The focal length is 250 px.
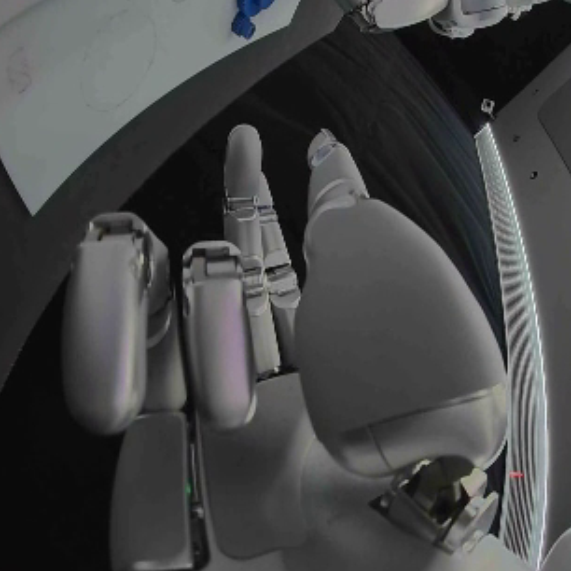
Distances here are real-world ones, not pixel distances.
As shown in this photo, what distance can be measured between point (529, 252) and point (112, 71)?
205.5 centimetres

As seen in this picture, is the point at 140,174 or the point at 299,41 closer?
the point at 140,174

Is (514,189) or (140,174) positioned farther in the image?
(514,189)

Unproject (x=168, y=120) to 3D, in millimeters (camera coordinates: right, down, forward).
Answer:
(-134, -138, 237)

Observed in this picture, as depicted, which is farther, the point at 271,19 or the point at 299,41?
the point at 299,41

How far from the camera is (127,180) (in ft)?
0.76

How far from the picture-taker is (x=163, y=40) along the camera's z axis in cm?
13.8

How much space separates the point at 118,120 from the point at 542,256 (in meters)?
1.99

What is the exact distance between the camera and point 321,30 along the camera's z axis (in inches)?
19.78

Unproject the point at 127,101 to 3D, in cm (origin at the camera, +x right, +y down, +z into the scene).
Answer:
(-12.5, -10.3, 15.0)

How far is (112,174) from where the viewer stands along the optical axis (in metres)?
0.20

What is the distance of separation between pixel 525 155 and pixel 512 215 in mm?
589

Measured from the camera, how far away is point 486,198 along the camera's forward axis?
5.711 ft

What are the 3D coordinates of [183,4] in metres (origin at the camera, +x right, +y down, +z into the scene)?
(-0.083, -0.156, 0.128)

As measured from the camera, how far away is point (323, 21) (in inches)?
17.93

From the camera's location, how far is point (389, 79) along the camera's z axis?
1415 mm

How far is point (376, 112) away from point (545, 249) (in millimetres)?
1353

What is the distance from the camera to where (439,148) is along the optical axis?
1.50m

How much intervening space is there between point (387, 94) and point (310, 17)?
4.124ft

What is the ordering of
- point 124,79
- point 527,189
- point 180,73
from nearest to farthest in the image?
point 124,79 → point 180,73 → point 527,189

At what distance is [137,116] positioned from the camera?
0.610ft

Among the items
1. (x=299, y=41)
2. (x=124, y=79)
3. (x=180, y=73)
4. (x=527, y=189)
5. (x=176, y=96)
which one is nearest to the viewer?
(x=124, y=79)

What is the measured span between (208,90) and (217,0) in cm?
12.5
